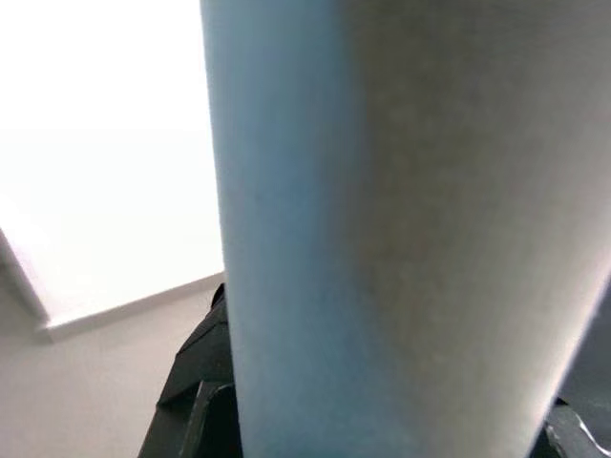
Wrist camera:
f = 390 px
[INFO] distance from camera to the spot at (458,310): 5 centimetres
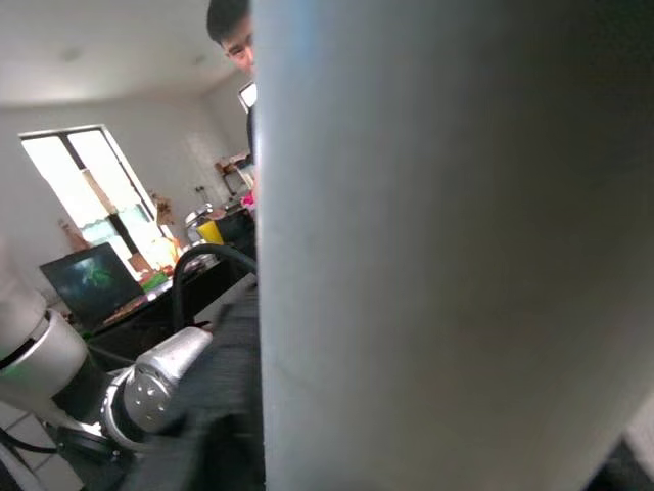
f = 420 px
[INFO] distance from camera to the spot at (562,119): 5 centimetres
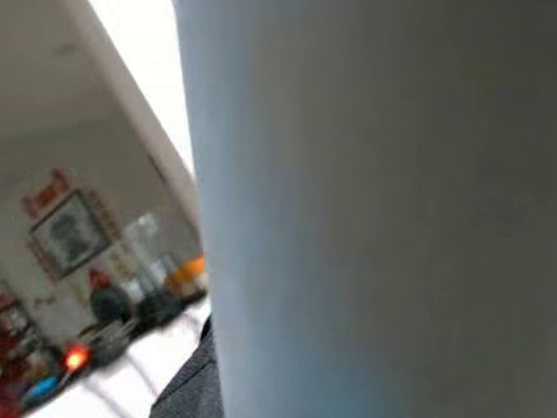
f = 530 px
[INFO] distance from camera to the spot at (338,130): 5 centimetres
